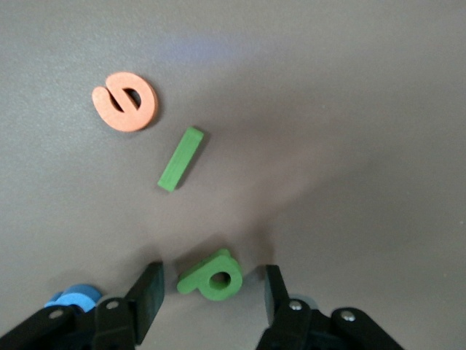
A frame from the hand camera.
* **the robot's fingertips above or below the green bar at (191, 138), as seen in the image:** below
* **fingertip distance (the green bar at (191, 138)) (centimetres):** 8.4
